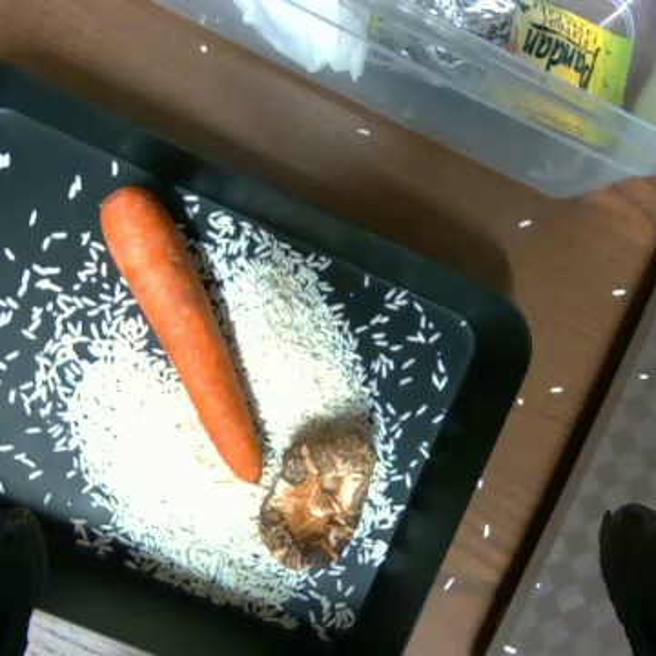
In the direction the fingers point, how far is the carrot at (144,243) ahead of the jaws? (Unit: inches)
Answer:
6.2 in.
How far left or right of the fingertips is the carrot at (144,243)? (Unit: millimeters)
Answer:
72 mm to the left.
